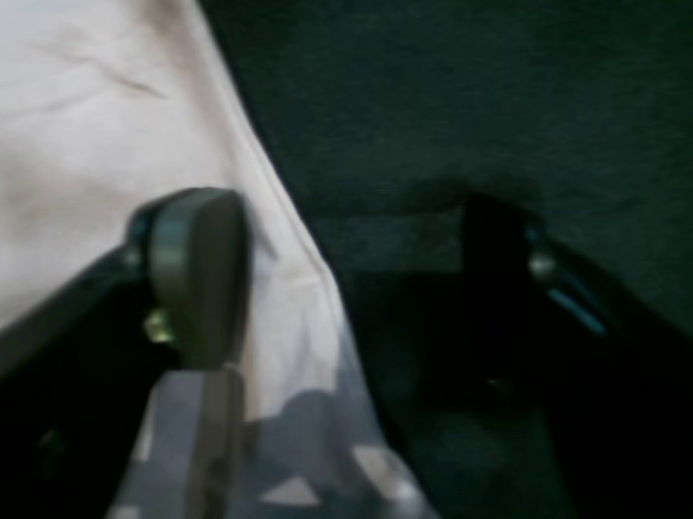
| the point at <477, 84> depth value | 4.6 inches |
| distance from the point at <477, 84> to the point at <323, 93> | 1.7 inches |
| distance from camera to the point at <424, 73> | 4.6 inches |
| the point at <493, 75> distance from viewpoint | 4.6 inches |
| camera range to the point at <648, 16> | 4.6 inches |
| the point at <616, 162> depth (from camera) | 4.7 inches |
